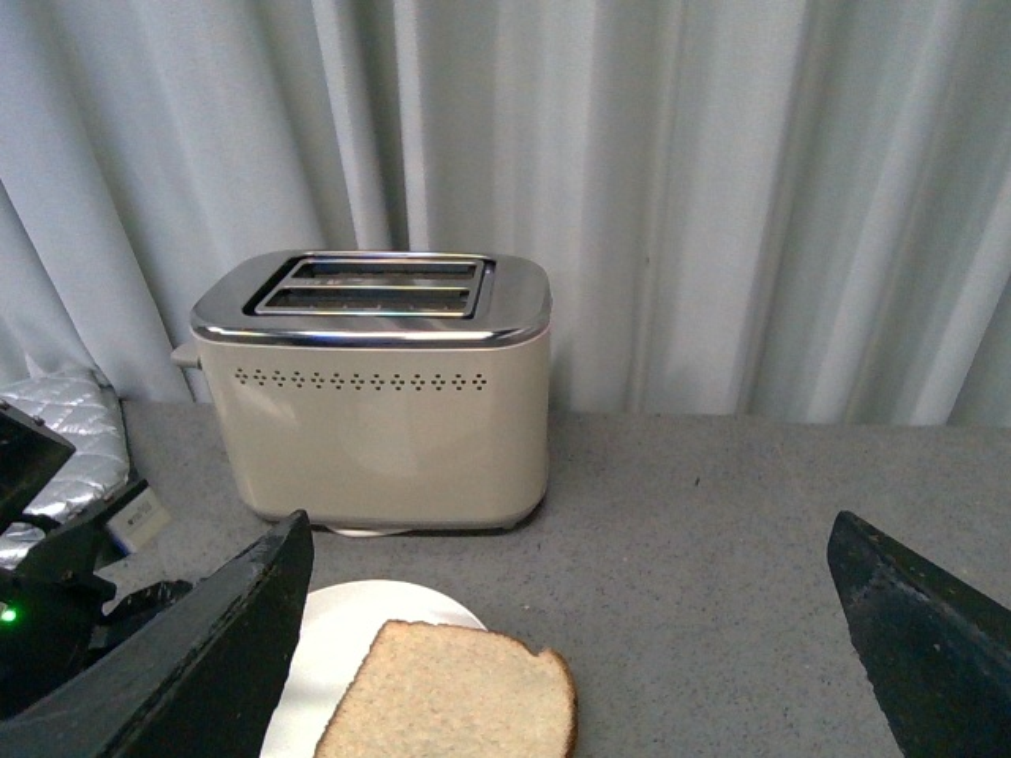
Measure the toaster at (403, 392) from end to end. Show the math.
Physical span: about 23.6 cm
Edge pixels: (210, 390), (546, 395)
Span in the image = sqrt((546 - 210)^2 + (395 - 390)^2) = 336 px
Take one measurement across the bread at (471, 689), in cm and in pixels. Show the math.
Physical span: about 13.3 cm
Edge pixels: (348, 689), (574, 689)
Span in the image = 574 - 348 = 226 px
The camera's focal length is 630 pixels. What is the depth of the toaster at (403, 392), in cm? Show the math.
Depth = focal length * physical span / span in the image = 630 * 23.6 / 336 = 44.2 cm
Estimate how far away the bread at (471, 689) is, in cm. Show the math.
Depth = focal length * physical span / span in the image = 630 * 13.3 / 226 = 37.1 cm
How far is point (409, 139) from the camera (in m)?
0.54
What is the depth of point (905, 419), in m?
0.66
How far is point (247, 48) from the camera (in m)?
0.50
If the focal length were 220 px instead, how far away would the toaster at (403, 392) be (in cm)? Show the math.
Depth = focal length * physical span / span in the image = 220 * 23.6 / 336 = 15.5 cm
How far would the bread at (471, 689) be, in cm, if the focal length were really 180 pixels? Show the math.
Depth = focal length * physical span / span in the image = 180 * 13.3 / 226 = 10.6 cm
